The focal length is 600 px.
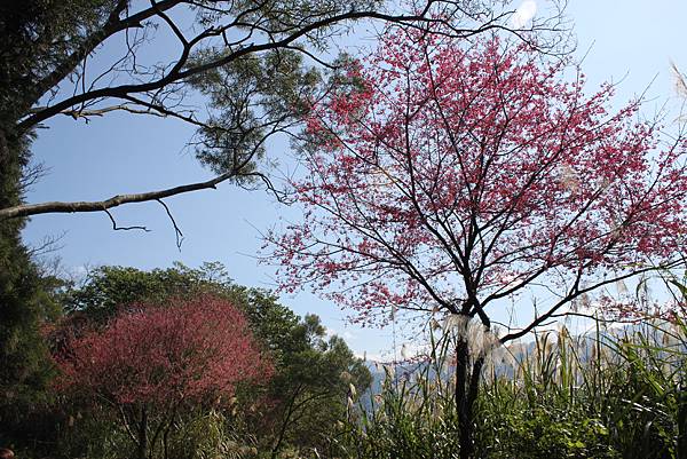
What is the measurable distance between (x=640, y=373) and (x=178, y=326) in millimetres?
7542

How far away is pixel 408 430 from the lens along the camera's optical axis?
3.70 metres

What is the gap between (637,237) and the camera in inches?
155

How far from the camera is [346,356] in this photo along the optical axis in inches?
534

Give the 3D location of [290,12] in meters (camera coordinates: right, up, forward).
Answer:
(-0.62, 2.54, 6.96)

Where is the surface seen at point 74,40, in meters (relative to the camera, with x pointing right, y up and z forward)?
(-2.69, 1.89, 5.98)

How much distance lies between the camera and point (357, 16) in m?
6.24

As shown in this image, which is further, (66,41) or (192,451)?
(192,451)

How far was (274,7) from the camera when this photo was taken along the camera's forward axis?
7016 mm

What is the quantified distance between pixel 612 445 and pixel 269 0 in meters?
6.02

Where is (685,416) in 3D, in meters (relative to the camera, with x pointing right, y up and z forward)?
(1.33, -0.73, 2.32)

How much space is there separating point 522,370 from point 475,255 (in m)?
0.82

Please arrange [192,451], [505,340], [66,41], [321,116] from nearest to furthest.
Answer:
[505,340] < [321,116] < [66,41] < [192,451]

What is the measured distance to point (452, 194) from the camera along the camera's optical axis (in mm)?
3943

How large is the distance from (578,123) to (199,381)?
261 inches

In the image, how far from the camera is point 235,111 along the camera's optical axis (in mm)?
8078

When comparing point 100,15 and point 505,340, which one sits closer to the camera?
point 505,340

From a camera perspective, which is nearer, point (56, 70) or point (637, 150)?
point (637, 150)

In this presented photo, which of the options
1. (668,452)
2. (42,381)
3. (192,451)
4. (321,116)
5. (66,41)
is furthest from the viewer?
(42,381)

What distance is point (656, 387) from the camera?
8.09 feet

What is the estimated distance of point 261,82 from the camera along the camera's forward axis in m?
7.85

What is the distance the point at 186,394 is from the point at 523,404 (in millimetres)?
6225

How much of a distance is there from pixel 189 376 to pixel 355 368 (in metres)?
6.19
